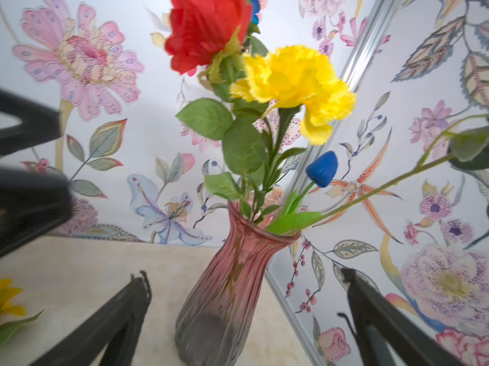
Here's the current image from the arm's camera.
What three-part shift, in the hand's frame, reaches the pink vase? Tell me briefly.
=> Approximately 4.3 cm left, 18.4 cm down and 9.2 cm forward.
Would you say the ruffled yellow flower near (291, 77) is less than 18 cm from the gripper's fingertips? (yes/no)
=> yes
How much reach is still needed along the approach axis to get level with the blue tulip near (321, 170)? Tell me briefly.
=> 16.7 cm more.
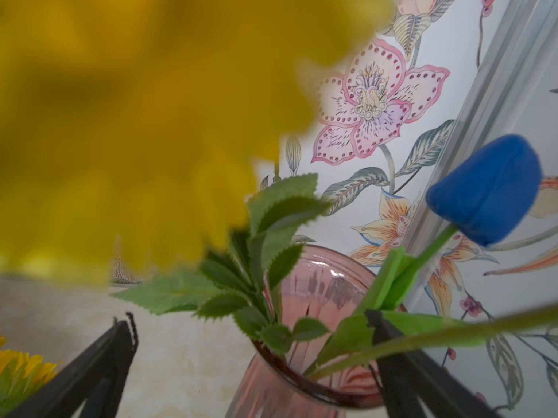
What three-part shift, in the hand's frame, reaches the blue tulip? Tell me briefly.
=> Approximately 9.7 cm right, 4.3 cm up and 3.0 cm forward.
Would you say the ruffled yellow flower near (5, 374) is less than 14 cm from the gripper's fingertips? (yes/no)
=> no
